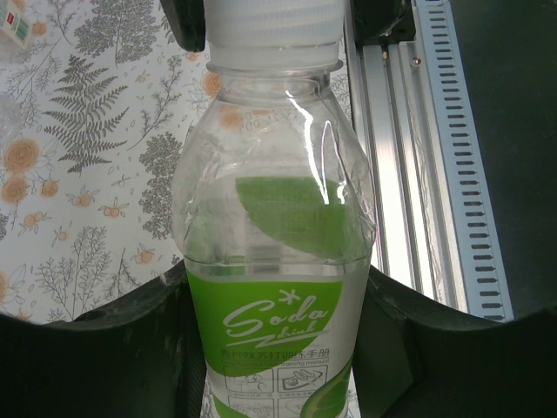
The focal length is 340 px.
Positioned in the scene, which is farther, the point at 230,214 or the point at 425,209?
the point at 425,209

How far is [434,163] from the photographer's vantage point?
1.176ft

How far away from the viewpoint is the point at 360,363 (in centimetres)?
10.4

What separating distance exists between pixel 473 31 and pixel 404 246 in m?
0.280

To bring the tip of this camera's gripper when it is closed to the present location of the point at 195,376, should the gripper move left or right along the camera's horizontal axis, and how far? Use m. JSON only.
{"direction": "left", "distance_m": 0.027}

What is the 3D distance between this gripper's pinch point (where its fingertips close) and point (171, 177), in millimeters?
249

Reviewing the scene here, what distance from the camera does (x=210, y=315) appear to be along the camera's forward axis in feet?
0.304

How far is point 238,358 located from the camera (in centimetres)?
9.8

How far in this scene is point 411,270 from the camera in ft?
1.081

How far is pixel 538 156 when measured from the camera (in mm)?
357

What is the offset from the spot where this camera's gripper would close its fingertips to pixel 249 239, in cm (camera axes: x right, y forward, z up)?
(-0.7, -6.8, 1.2)

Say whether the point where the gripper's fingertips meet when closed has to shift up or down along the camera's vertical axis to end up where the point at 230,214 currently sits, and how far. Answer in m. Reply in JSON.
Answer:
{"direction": "up", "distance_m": 0.018}

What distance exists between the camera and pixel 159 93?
1.293ft

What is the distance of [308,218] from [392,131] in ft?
1.069

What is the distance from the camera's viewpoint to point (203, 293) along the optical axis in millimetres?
90

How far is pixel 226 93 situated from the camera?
0.261ft

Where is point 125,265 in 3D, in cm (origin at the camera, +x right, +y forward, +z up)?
(-15.0, 34.0, -5.6)

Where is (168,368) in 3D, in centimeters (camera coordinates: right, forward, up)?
(-2.7, 8.5, -4.0)

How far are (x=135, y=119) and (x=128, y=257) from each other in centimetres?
15.7

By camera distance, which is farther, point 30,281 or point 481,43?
point 481,43

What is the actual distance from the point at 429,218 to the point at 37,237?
0.404 meters

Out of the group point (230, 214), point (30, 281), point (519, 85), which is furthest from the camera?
point (519, 85)

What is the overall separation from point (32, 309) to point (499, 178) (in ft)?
1.610

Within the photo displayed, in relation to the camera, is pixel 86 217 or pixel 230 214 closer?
pixel 230 214

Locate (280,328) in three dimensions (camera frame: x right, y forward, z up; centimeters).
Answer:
(0.1, 9.1, -3.2)

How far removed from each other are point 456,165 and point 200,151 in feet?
1.124

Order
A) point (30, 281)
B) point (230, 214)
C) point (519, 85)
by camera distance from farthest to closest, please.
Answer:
point (519, 85), point (30, 281), point (230, 214)
